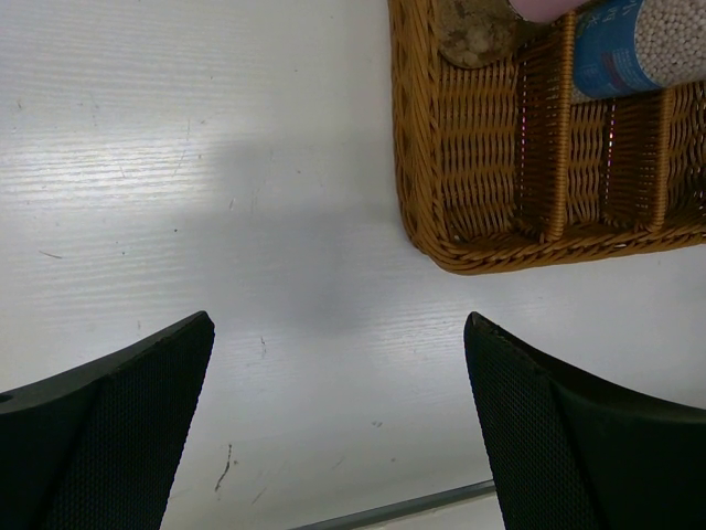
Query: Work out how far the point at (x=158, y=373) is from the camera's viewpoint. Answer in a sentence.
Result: The camera is separated from the point at (x=158, y=373) by 10.9 centimeters.
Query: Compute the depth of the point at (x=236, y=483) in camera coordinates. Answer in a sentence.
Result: The point at (x=236, y=483) appears at a camera distance of 33.7 centimeters.
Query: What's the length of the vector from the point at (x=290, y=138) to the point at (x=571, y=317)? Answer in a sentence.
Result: The point at (x=290, y=138) and the point at (x=571, y=317) sit about 29.3 centimeters from each other.
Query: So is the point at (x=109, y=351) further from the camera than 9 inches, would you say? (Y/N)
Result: Y
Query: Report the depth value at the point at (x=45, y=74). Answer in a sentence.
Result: The point at (x=45, y=74) sits 24.9 centimeters from the camera.
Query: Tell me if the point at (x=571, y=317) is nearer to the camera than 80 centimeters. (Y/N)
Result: Y
